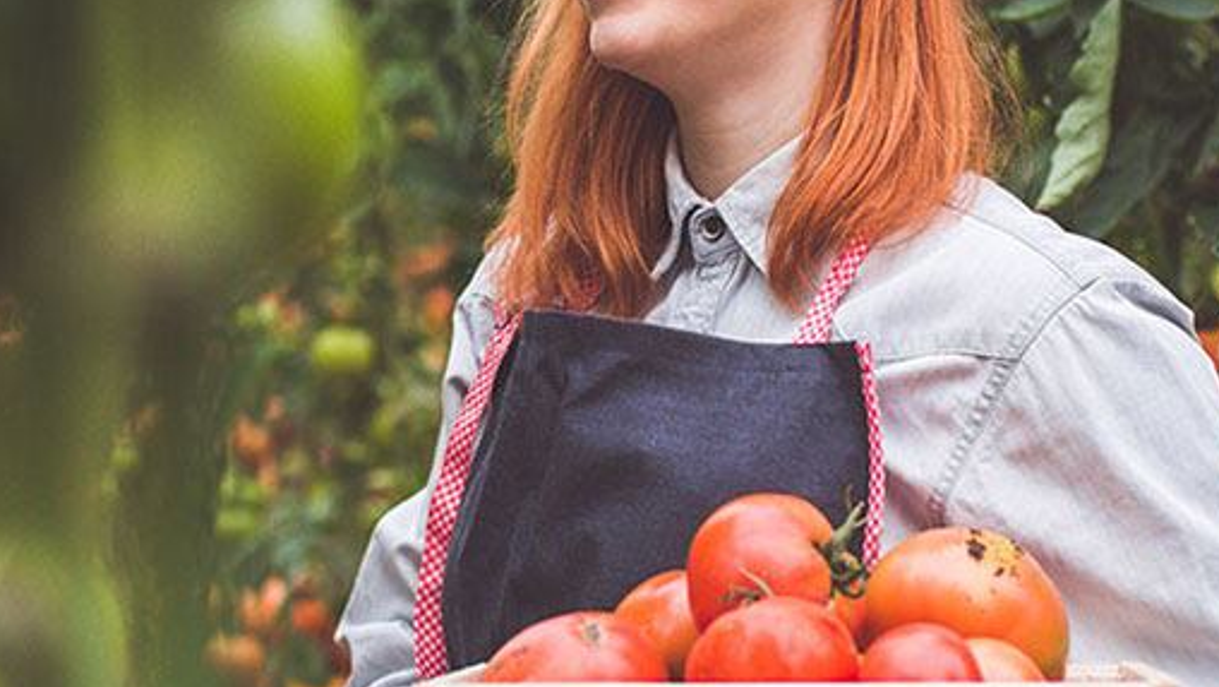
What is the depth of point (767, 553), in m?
0.96
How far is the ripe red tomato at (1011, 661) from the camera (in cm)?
90.3
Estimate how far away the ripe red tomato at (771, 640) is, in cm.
87.2
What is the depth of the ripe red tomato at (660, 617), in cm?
99.6
